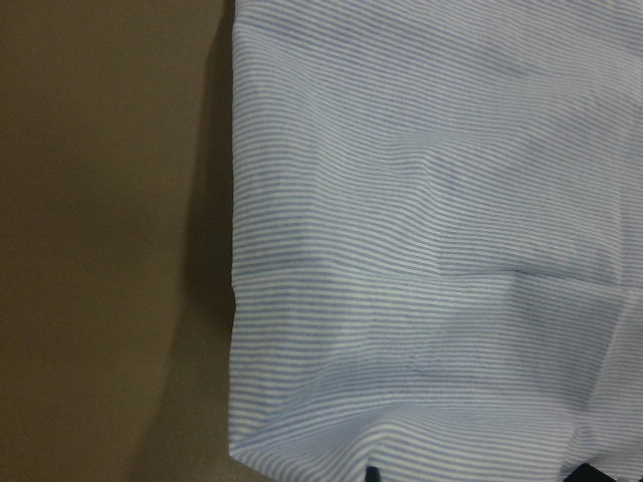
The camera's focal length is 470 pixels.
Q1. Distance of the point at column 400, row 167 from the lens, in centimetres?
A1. 21.3 cm

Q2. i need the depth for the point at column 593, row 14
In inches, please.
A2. 10.2 in

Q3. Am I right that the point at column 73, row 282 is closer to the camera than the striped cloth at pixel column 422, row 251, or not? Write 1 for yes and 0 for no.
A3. 1

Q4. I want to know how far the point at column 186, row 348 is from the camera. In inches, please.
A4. 7.8 in

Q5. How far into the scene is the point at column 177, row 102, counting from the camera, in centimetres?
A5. 19.8 cm

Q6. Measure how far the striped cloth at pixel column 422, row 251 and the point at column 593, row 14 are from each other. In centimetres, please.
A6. 17.4 cm

